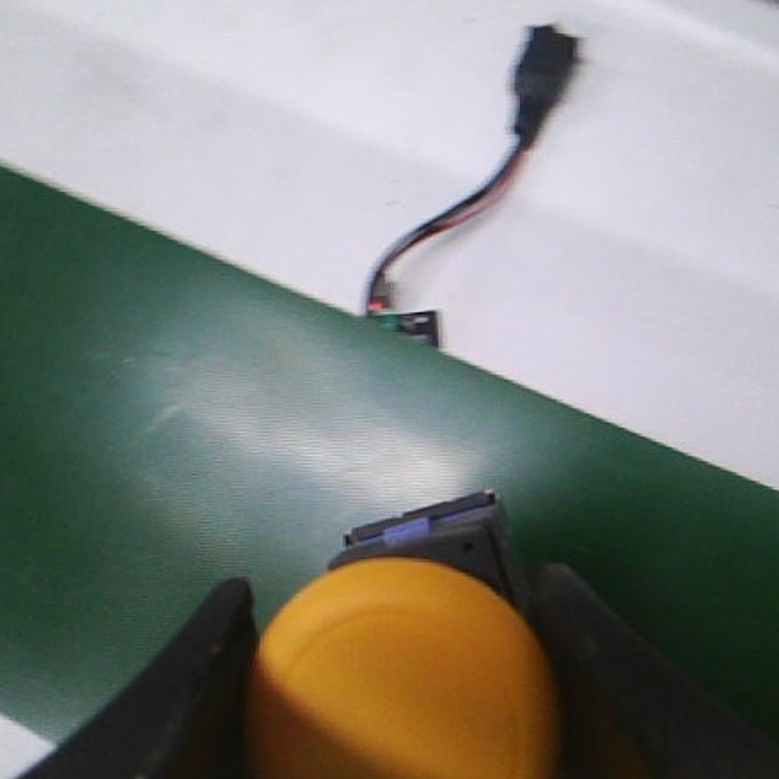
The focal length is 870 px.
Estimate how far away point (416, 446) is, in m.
0.248
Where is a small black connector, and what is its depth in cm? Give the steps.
Pixel: (545, 66)
Endpoints: (514, 76), (561, 93)
Apparent span = sqrt((561 - 514)^2 + (93 - 76)^2) = 50 px
Physical span: about 1.8 cm
Depth = focal length * physical span / apparent span = 870 * 1.8 / 50 = 31.3 cm
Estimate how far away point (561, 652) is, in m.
0.098
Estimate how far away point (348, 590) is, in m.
0.102
